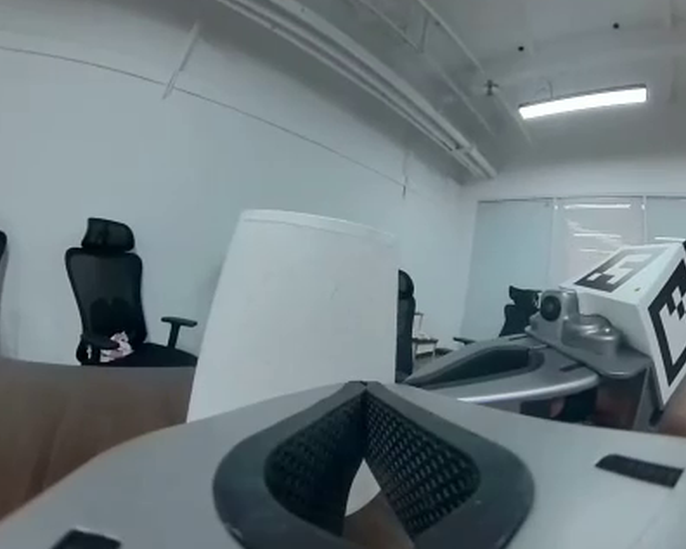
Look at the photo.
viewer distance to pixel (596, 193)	2211 millimeters
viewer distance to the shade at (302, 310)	127 millimeters
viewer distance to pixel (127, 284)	1377 millimeters
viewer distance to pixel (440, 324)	3465 millimeters
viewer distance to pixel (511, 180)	3061 millimeters
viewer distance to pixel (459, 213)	3611 millimeters
